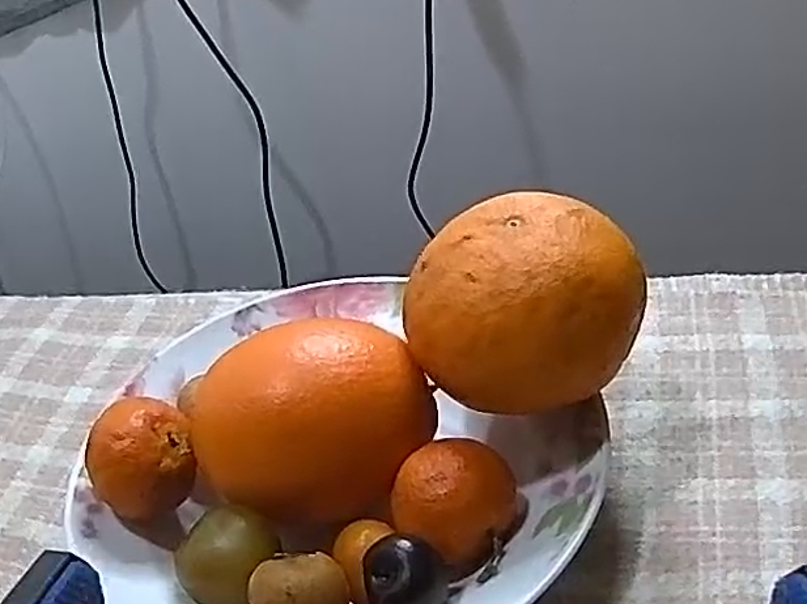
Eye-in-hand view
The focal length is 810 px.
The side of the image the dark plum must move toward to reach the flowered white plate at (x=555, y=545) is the right.
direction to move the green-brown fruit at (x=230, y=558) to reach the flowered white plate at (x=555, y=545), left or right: right
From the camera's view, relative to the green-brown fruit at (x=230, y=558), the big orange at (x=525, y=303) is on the right.
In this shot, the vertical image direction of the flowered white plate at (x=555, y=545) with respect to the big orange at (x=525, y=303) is down.
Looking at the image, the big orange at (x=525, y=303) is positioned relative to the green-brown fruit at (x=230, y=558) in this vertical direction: up.
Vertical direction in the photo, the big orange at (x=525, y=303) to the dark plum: down.
